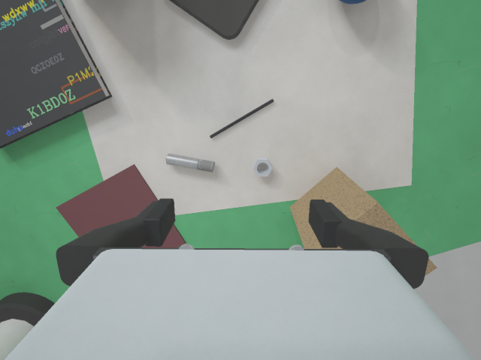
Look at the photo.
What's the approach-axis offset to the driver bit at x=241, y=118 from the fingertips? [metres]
0.129m
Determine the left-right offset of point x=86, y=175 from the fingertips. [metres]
0.153m to the left
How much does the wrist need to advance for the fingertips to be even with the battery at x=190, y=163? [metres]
0.123m
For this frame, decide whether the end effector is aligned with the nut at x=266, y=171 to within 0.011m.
nope
